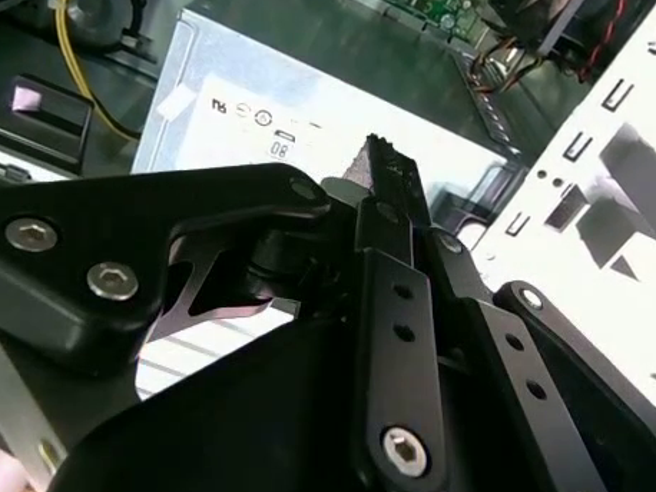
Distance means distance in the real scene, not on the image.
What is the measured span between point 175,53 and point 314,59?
0.167 ft

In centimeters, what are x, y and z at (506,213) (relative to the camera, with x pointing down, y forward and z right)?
(-1.3, 21.9, 6.9)

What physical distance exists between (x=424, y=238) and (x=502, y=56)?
8.49 inches

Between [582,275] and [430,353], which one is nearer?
[430,353]

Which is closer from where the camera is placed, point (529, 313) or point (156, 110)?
point (529, 313)

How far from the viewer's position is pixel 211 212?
0.326 ft

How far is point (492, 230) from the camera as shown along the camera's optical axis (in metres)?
0.224

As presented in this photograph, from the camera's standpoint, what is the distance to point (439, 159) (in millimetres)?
221

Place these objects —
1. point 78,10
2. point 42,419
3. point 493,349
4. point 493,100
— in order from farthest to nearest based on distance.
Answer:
1. point 78,10
2. point 493,100
3. point 493,349
4. point 42,419

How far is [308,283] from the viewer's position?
0.117 m

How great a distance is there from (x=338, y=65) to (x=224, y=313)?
0.447 ft

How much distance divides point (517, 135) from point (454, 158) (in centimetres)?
4.5

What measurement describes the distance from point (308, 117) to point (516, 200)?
0.086 meters

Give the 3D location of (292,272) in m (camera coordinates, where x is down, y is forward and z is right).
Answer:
(0.005, 0.120, -0.007)

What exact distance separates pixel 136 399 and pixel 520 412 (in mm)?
53

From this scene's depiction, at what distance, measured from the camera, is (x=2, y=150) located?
22.0 centimetres

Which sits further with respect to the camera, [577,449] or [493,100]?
[493,100]

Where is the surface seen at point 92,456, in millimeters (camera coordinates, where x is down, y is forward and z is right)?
(21, 59, -24)

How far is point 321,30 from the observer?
0.246 m

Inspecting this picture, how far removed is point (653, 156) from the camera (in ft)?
1.188

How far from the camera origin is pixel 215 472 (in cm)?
6.3

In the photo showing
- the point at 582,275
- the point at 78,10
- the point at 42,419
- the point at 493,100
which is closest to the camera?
the point at 42,419

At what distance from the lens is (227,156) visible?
226 millimetres
